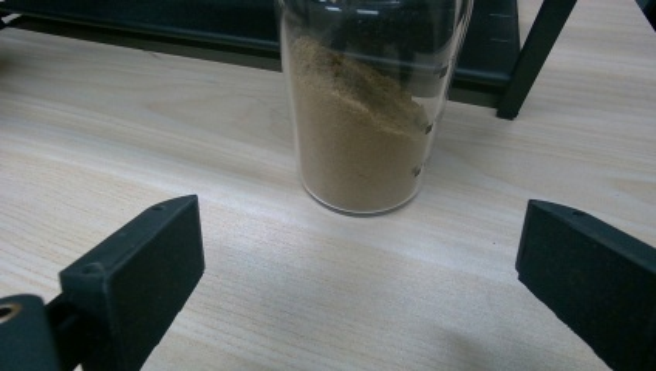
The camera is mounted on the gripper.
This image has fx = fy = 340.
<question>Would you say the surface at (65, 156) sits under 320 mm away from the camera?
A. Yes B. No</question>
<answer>A.</answer>
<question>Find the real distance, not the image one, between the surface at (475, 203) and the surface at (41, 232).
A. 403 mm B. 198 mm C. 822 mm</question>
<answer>B.</answer>
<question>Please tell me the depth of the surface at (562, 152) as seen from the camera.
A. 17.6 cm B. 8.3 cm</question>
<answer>A.</answer>
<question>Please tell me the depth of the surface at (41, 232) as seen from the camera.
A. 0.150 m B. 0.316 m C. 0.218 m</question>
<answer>A.</answer>
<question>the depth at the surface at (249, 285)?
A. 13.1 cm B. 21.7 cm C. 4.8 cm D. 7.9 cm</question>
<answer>A.</answer>
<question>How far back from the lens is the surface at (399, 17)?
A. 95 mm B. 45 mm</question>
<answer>A.</answer>
